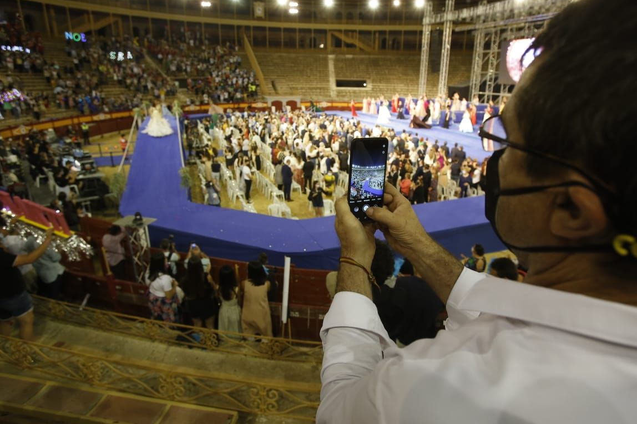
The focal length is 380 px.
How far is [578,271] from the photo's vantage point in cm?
68

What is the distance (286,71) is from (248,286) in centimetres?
3336

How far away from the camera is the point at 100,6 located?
1130 inches

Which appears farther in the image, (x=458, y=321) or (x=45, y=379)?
(x=45, y=379)

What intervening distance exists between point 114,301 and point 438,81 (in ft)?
107

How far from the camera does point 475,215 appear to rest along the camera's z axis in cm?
693

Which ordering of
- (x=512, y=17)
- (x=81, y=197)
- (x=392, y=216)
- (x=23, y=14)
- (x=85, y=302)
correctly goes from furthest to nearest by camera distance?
(x=23, y=14), (x=512, y=17), (x=81, y=197), (x=85, y=302), (x=392, y=216)

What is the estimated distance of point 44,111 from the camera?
19820 millimetres

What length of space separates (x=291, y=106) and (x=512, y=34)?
15.2 meters

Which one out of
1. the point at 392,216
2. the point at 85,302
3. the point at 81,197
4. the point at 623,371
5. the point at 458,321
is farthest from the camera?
the point at 81,197

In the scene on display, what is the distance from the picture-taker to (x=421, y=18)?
3586 cm

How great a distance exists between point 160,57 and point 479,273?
3493cm

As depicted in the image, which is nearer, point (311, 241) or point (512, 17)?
point (311, 241)

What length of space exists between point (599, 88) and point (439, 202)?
23.9 ft

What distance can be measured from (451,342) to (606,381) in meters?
0.23

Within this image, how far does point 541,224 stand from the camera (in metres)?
0.72

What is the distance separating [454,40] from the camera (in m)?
36.2

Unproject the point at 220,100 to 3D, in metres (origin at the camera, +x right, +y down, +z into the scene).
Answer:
(-7.28, -8.34, 28.07)

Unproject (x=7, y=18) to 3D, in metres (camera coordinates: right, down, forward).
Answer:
(-20.53, -12.86, 25.41)

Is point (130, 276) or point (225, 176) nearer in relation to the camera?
point (130, 276)

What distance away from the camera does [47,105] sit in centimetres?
2056

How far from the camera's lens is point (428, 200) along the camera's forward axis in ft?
31.9

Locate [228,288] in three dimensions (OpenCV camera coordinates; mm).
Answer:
(-1048, 897, 4559)
